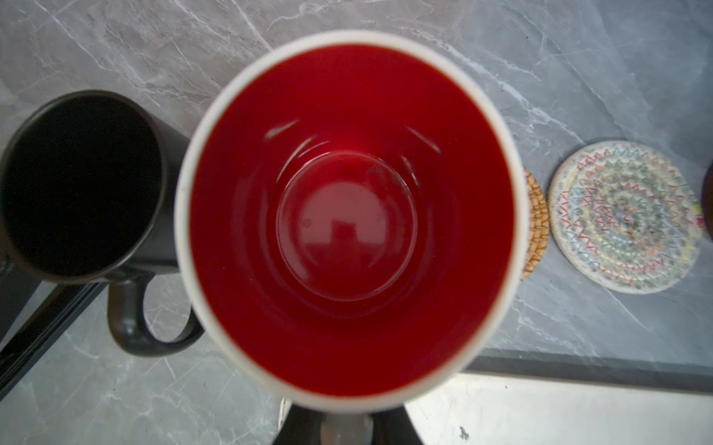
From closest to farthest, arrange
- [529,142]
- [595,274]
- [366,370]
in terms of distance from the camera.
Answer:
[366,370], [595,274], [529,142]

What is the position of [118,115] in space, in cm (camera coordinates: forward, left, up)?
(12.1, 12.0, 5.0)

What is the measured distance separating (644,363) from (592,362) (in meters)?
0.034

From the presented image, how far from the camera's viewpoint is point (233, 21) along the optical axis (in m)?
0.229

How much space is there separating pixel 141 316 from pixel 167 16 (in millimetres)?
267

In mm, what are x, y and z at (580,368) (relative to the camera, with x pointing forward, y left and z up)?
(187, -158, -97)

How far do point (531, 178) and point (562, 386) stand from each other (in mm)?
140

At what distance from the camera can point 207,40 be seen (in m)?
0.227

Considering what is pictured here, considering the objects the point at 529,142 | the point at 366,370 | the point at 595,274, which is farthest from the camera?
the point at 529,142

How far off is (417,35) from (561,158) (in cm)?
15.4

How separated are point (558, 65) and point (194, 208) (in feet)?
0.944

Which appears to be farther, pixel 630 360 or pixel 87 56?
pixel 87 56

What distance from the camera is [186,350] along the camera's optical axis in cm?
19.4

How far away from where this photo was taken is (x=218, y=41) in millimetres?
227

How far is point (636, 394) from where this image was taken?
18.1cm

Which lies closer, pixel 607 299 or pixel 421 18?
pixel 607 299

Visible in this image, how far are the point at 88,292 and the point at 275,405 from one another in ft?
0.568

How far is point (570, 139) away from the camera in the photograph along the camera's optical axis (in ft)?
0.683

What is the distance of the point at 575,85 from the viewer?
0.214m

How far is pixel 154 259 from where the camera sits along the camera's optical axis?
11.6cm

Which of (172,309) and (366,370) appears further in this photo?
(172,309)

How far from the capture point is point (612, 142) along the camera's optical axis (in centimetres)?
20.1

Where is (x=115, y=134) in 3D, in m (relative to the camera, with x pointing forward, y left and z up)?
(0.134, 0.134, 0.046)
